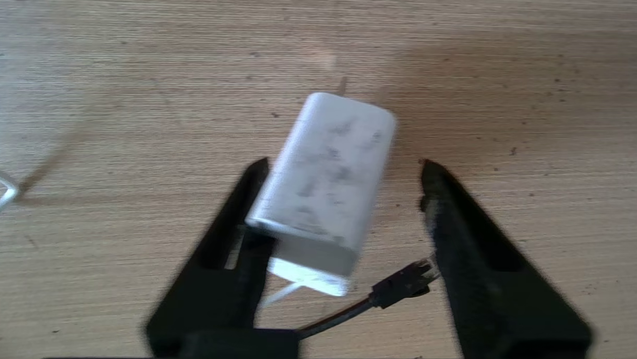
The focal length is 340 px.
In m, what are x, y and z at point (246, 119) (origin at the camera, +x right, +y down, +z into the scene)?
(-0.030, -0.025, 0.142)

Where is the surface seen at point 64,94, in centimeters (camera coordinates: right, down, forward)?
(-9.7, -3.2, 12.9)

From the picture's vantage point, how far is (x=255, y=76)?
13.5 cm

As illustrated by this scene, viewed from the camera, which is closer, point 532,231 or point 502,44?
point 502,44

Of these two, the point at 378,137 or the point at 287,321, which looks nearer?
the point at 378,137

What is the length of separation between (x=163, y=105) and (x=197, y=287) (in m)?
0.09

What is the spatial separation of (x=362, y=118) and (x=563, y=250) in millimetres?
177

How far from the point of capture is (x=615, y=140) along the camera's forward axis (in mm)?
171

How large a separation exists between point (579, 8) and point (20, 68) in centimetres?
21.8

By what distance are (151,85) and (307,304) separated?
13.7cm

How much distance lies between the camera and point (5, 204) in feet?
0.48

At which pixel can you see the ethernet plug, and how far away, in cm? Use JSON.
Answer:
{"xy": [403, 283], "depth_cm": 17.7}

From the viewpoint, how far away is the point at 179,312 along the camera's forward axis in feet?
0.23

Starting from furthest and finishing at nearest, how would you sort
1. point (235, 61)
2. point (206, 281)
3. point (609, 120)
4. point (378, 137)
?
1. point (609, 120)
2. point (235, 61)
3. point (378, 137)
4. point (206, 281)

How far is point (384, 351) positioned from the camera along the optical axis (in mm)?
224

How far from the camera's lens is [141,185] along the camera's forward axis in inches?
5.92

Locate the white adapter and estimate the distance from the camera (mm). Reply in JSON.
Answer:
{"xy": [327, 174], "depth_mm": 98}

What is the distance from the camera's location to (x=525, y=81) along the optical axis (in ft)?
0.49

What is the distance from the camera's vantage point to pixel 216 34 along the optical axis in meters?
0.13
